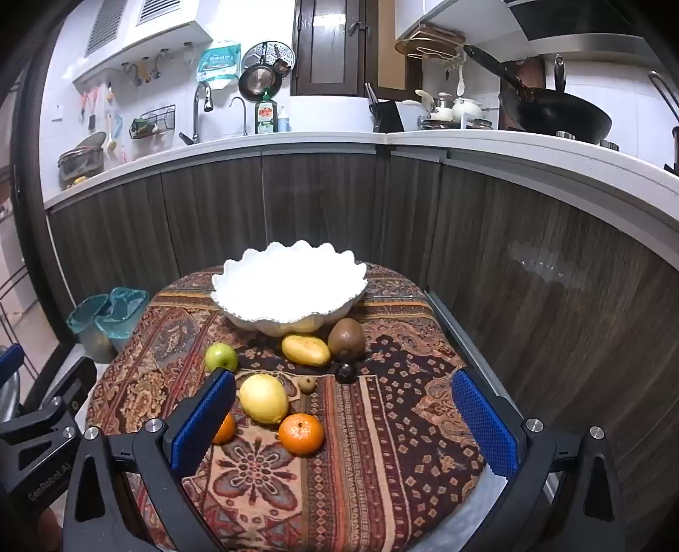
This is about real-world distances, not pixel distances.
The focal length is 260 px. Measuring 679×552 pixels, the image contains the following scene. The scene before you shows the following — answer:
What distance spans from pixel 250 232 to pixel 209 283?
0.420m

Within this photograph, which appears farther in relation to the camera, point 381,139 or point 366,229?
point 366,229

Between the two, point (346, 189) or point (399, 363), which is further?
point (346, 189)

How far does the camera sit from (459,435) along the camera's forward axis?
259 mm

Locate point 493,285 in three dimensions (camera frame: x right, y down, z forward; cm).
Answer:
(25.8, -1.1, 40.1)

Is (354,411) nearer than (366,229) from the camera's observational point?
Yes

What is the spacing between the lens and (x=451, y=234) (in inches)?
20.47

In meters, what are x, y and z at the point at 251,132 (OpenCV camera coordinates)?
(-0.480, -0.824, 1.118)

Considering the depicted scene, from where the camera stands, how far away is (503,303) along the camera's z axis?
14.85 inches

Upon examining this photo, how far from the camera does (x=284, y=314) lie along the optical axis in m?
0.464

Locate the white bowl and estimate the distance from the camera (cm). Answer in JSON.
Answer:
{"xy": [289, 289], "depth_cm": 53.4}

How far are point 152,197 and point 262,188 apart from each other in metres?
0.456

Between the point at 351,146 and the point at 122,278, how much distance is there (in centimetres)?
115.1

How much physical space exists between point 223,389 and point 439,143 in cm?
57.4

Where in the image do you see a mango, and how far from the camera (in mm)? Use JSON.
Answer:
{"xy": [306, 349], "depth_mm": 354}

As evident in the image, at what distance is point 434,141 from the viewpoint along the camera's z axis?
0.487 m

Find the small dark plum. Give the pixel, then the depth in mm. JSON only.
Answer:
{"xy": [346, 373], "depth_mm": 332}

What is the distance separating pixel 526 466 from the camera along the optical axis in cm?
4.5

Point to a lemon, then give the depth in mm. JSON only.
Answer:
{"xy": [263, 398], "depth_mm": 262}

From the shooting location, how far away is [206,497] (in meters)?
0.180

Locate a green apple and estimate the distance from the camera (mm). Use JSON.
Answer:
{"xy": [222, 358], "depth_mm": 321}

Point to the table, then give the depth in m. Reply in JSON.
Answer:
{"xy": [403, 425], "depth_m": 0.279}

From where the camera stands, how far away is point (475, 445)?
24.4cm
